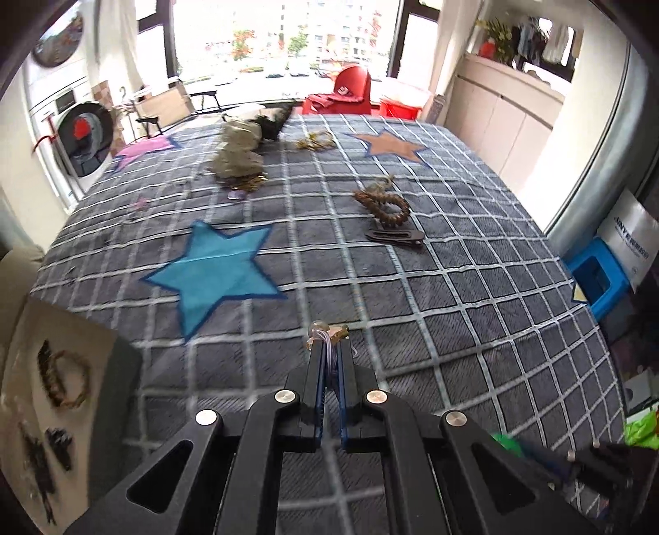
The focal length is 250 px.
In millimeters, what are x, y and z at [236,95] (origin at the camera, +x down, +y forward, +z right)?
(-1506, 1540, -772)

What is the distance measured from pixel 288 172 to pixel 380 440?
0.304 m

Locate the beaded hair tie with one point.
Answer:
(326, 332)

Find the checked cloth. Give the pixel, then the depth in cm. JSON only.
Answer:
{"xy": [473, 297], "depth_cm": 20.7}

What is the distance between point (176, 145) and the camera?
1.175 feet

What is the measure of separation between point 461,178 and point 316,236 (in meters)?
0.261

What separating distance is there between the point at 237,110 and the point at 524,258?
183.4 centimetres

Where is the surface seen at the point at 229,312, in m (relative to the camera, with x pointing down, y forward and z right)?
(0.023, 0.180, -0.077)

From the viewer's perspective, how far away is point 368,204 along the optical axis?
9.59 inches

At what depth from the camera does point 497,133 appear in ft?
3.907

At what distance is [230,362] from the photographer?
158 mm

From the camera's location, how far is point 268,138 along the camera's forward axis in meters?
0.348

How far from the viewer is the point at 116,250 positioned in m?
0.206

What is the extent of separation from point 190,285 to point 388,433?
191 mm

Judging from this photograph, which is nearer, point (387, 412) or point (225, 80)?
point (387, 412)

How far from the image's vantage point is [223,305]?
18.3 cm

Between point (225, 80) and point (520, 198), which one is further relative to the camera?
point (225, 80)

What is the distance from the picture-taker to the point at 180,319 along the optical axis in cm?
17.2

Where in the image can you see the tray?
(24, 329)

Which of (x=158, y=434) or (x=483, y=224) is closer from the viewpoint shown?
(x=158, y=434)
